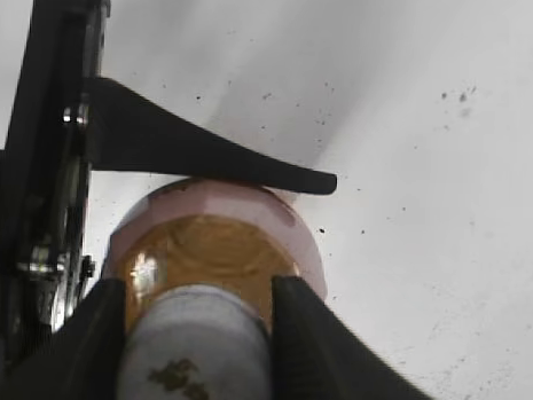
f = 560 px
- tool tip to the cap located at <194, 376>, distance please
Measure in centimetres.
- 2.7 cm
